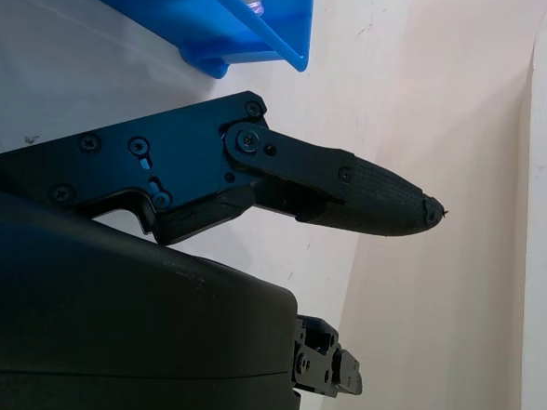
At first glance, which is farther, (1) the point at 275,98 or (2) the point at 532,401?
(2) the point at 532,401

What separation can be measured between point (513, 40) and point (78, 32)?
115.2cm

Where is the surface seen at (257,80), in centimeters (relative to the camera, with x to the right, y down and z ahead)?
(-1.5, -11.1, 32.4)

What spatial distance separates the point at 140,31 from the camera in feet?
0.698

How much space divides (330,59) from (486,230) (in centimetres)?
65.8

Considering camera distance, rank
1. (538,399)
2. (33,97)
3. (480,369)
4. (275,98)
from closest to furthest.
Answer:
(33,97), (275,98), (538,399), (480,369)

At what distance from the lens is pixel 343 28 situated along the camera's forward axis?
0.502 meters

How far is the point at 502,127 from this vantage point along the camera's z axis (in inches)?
37.28

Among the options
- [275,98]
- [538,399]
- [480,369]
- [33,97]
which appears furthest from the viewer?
[480,369]

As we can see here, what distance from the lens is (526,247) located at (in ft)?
2.131

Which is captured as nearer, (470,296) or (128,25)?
(128,25)

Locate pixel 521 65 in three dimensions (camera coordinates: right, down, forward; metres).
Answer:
(0.661, -0.372, 0.960)

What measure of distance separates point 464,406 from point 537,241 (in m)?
0.398

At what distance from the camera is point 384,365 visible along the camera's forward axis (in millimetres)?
884

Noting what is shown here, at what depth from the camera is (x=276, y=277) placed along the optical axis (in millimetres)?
391

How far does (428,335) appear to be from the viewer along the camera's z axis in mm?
864

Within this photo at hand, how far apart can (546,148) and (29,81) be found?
2.679 ft

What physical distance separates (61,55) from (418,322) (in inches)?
35.96

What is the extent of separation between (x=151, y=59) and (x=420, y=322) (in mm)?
871

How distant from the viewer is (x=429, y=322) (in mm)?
872

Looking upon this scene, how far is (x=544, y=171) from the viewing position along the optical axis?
2.212 feet

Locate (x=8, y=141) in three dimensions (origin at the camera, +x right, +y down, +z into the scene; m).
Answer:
(-0.117, -0.028, 0.159)

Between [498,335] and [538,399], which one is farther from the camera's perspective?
[498,335]
